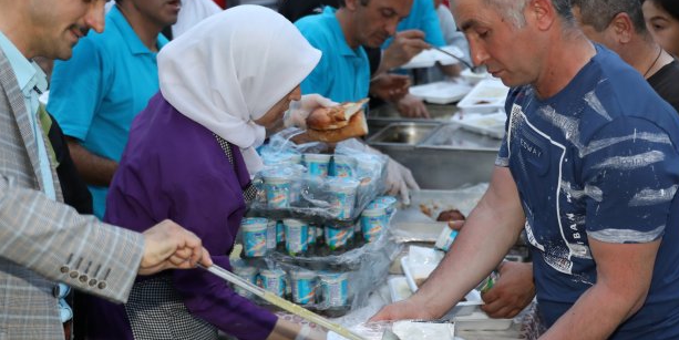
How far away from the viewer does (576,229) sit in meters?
2.16

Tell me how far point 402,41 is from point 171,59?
300cm

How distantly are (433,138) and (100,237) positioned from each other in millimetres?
3288

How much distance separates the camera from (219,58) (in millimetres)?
2517

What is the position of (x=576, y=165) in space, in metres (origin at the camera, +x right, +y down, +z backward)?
(0.51, -0.01, -2.09)

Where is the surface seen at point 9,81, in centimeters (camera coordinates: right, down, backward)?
(-67, -18, -192)

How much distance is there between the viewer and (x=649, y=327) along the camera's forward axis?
2.24m

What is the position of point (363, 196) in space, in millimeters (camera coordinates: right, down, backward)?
(80, 87, -3156)

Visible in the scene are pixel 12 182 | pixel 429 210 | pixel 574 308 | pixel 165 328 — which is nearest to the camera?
pixel 12 182

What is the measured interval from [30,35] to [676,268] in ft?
5.04

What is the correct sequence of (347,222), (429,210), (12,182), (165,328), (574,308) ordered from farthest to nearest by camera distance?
1. (429,210)
2. (347,222)
3. (165,328)
4. (574,308)
5. (12,182)

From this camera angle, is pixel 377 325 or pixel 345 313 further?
pixel 345 313

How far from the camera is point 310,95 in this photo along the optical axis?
12.3 feet

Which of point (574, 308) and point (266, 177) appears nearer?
point (574, 308)

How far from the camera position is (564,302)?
7.54 ft

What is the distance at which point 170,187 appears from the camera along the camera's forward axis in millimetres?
2370

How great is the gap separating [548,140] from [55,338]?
1.15 metres

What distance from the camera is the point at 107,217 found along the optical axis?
102 inches

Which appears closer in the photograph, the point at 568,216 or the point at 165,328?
the point at 568,216

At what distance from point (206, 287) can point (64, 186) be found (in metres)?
0.59

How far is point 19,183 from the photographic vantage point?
1.89m

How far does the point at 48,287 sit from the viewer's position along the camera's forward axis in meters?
1.95

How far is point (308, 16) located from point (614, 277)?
10.8 ft
